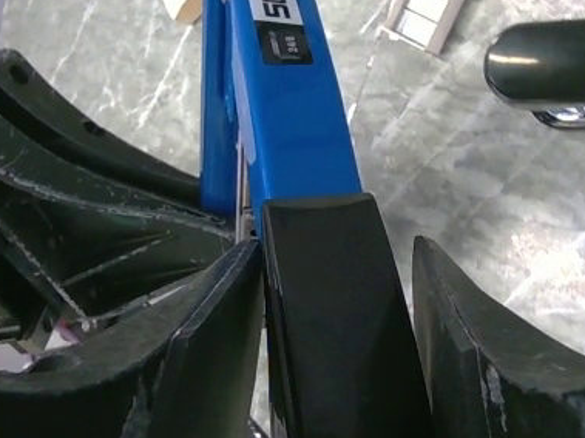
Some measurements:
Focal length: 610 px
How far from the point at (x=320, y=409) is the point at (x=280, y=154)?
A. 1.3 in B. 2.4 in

B. 2.4 in

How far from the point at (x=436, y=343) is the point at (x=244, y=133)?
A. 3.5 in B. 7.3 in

A. 3.5 in

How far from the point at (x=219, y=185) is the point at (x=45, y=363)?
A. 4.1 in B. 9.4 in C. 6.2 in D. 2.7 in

C. 6.2 in

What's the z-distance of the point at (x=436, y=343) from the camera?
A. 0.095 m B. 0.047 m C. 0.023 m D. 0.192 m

A. 0.095 m

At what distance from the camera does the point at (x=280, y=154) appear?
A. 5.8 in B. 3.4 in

A. 5.8 in

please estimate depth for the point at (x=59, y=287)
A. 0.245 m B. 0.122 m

A. 0.245 m

